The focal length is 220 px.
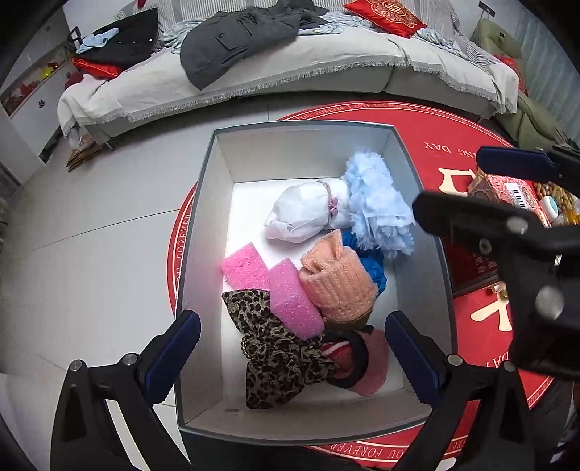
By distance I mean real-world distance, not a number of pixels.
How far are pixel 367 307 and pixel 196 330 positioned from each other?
0.400 ft

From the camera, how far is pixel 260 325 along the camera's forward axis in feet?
0.624

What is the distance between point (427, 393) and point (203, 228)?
19.8 centimetres

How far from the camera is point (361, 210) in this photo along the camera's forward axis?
18.5 cm

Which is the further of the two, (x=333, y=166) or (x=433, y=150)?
(x=433, y=150)

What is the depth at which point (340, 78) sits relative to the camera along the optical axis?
807 millimetres

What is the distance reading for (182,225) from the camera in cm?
27.6

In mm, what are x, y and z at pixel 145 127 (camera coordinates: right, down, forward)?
(-956, -792, 1071)

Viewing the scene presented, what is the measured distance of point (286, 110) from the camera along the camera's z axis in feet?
3.353

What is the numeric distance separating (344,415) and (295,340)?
0.081 m

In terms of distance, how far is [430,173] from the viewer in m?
0.302

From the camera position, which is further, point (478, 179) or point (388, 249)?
point (478, 179)

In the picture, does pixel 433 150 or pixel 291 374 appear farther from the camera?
pixel 433 150

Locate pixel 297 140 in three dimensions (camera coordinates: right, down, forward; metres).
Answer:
(0.005, -0.120, 0.229)

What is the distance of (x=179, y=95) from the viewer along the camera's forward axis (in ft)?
2.528

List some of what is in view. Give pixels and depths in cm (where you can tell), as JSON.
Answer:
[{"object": "long grey sofa", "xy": [290, 79], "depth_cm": 79.2}, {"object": "light blue fluffy cloth", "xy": [377, 207], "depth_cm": 17.8}, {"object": "grey open box", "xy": [203, 203], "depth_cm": 19.2}, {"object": "dark coat", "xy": [239, 40]}, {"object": "leopard scarf", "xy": [276, 351], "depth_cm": 16.7}, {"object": "orange knitted hat", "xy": [337, 279], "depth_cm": 15.9}]

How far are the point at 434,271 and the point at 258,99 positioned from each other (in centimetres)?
132.4

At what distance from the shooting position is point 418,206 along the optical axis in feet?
0.253
